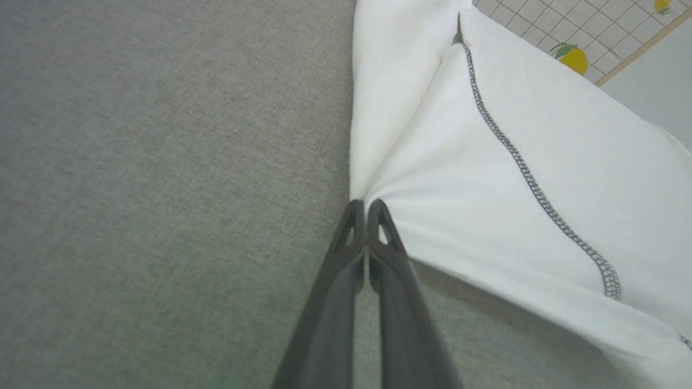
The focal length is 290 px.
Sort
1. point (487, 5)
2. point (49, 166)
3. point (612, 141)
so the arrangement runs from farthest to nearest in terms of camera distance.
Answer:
point (487, 5) → point (612, 141) → point (49, 166)

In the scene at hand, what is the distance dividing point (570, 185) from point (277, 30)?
24.6 centimetres

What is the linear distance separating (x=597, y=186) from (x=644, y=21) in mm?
720

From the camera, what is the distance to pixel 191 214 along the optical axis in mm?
128

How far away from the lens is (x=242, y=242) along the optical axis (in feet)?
0.418

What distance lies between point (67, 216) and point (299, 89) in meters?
0.126

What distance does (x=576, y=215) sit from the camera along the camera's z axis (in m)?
0.200

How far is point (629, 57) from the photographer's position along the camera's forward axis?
0.652m

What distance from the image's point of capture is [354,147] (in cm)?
16.1

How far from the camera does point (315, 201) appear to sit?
14.4cm

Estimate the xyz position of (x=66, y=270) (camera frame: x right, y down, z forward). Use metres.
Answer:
(-0.104, 0.028, 0.105)

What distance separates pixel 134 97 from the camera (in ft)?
0.473

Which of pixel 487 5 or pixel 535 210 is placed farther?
pixel 487 5

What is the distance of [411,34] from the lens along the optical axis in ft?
0.770

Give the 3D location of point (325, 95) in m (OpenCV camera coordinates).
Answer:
(-0.013, -0.062, 0.178)

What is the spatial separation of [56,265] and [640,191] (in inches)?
15.83

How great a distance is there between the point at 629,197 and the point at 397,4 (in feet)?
0.865

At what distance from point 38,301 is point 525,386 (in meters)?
0.206

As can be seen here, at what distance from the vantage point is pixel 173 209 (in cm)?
12.7

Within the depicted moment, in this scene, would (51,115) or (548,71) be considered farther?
(548,71)

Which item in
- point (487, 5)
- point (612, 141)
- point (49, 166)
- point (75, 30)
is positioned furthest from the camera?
point (487, 5)

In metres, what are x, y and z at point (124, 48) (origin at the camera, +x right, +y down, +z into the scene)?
(-0.122, -0.081, 0.156)
